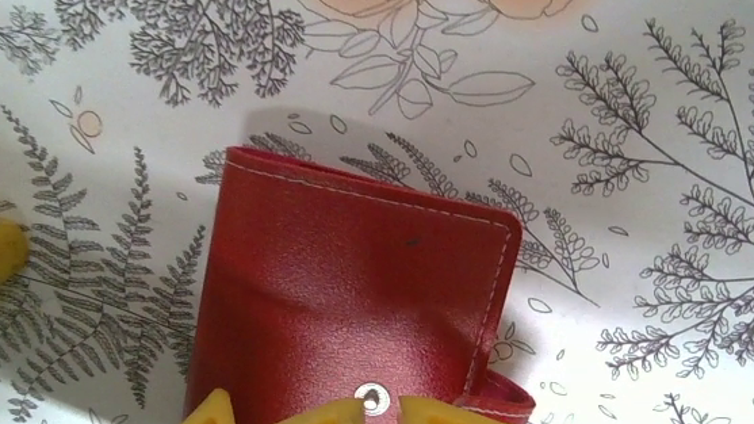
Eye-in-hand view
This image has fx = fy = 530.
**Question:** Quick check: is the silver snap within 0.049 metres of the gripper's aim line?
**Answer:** yes

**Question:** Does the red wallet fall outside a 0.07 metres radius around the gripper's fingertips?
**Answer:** no

